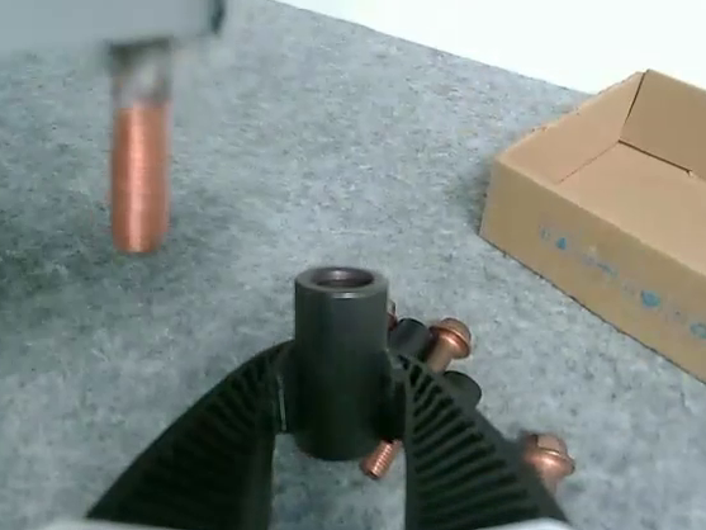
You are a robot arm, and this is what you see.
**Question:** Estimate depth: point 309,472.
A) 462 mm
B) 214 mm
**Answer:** B)

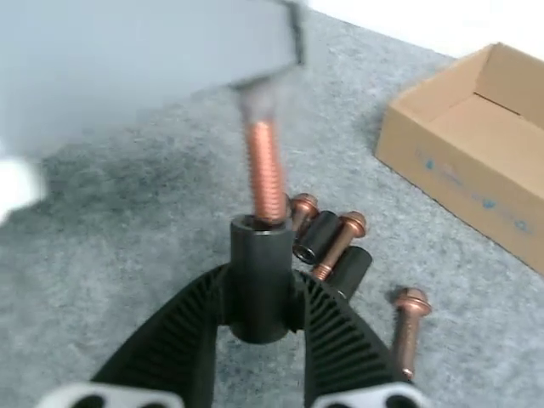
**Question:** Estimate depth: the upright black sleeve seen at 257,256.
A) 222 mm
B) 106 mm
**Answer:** B)

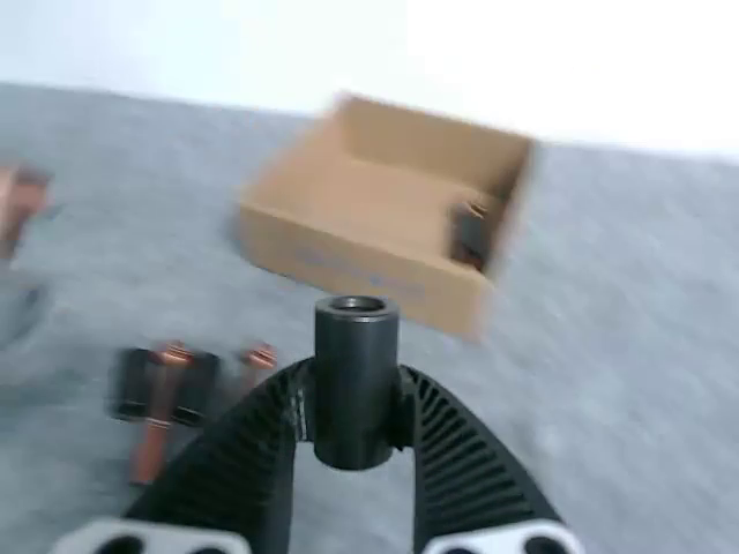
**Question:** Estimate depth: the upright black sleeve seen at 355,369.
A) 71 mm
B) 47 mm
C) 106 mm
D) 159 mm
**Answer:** C)

